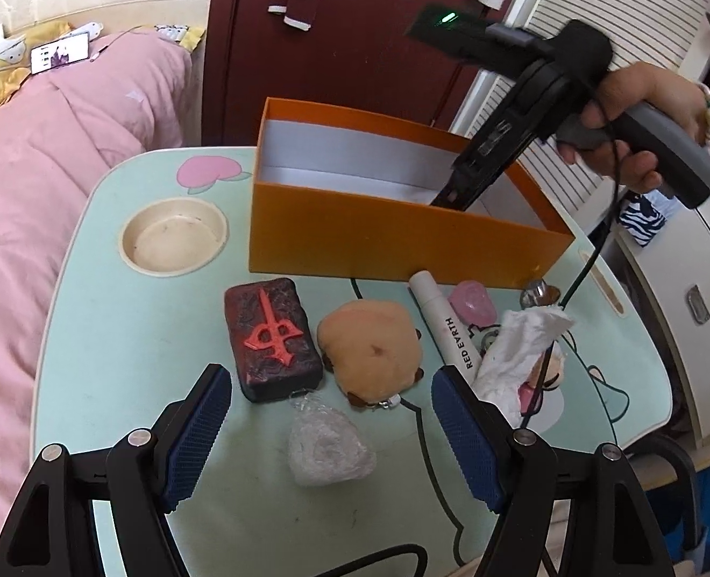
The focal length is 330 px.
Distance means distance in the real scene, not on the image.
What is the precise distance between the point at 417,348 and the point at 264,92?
2.999ft

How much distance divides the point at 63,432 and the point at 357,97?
101.8cm

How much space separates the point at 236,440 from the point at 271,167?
22.1 centimetres

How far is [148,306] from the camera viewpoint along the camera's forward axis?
0.162 metres

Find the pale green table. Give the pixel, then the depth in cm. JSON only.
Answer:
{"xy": [127, 333], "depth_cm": 14.8}

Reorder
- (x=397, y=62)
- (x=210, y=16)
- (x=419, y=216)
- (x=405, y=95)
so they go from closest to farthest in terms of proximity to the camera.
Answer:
(x=419, y=216) → (x=210, y=16) → (x=397, y=62) → (x=405, y=95)

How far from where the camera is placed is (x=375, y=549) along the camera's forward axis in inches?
4.67

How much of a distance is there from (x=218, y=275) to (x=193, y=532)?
0.479 ft

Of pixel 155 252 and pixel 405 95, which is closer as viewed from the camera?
pixel 155 252

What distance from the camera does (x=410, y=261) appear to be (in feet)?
0.701

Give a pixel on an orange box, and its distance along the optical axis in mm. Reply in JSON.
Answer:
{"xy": [385, 252], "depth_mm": 204}

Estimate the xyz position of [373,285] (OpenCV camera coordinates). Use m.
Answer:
(0.012, -0.002, 0.220)

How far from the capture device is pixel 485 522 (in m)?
0.136

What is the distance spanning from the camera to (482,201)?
33.0cm

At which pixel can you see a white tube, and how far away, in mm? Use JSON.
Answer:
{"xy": [445, 322], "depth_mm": 198}

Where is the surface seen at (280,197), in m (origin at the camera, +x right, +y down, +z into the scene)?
(-0.037, -0.045, 0.158)

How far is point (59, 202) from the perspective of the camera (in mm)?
235

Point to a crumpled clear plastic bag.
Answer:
(326, 446)

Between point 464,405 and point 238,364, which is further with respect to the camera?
point 238,364

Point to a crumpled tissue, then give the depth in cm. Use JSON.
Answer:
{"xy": [520, 349], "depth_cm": 15.5}

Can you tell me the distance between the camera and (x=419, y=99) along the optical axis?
91.1cm

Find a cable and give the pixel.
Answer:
(374, 560)

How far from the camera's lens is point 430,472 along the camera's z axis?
0.494ft
